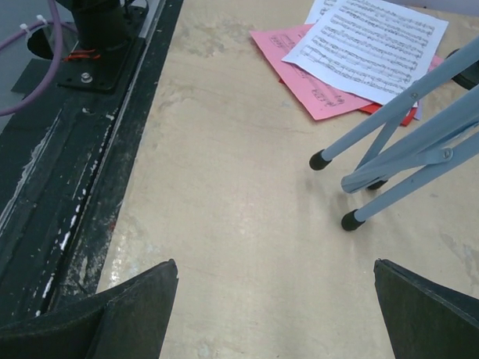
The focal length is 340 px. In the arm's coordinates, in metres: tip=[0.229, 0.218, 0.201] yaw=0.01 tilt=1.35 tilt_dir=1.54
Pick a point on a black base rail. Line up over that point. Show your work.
Black base rail: at (45, 191)
Going straight down, the gripper lands at: (244, 349)
Offset right in the image ≈ -0.218 m
Offset up in the image ≈ 0.148 m
Image right, in the arm's axes = (cos(yaw), sin(yaw)) = (cos(0.01), sin(0.01)) = (1.000, 0.010)
Image up, in the arm's axes = (-sin(yaw), cos(yaw)) = (-0.010, 1.000)
Move = offset right · image right + offset up · image up = -0.218 · (1.000, 0.010) + 0.148 · (-0.010, 1.000) = (-0.219, 0.146) m
Goal = tip + move = (0.229, 0.218) + (-0.219, 0.146) = (0.010, 0.364) m
Length of the move = √((-0.219)² + 0.146²) = 0.263 m
Lined up before moving (within 0.02 m)? 0.263 ≥ 0.02, so no
